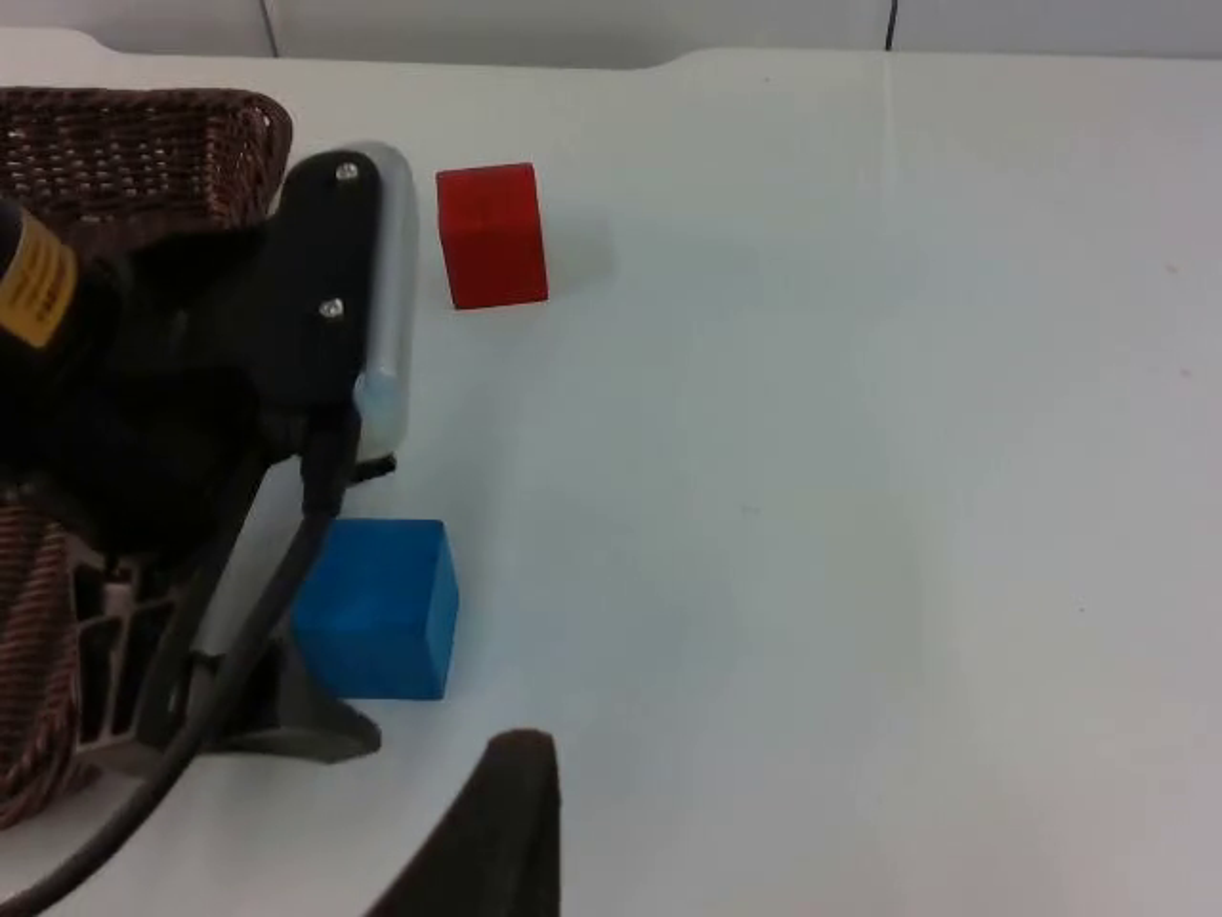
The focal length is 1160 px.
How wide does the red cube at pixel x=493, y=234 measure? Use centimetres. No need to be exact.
roughly 5 centimetres
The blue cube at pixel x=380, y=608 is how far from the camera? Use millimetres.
roughly 408 millimetres
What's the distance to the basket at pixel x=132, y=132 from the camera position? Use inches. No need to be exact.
roughly 24 inches
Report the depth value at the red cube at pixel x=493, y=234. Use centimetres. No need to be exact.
roughly 55 centimetres
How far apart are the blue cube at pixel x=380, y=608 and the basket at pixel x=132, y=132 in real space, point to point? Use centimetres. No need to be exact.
roughly 33 centimetres
